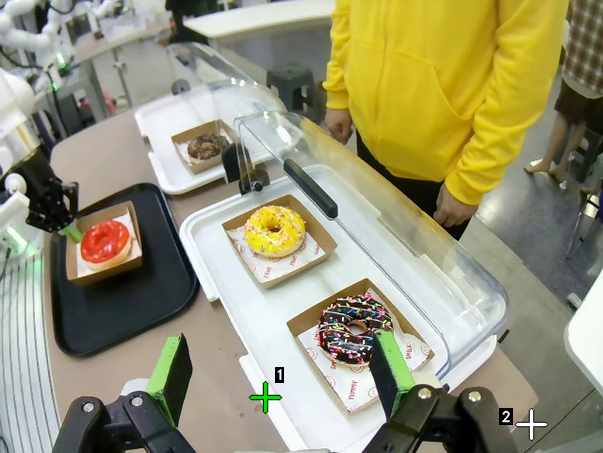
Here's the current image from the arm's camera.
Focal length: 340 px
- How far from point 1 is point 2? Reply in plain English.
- Best guess: 126.9 cm.
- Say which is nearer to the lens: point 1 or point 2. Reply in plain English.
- Point 1 is closer.
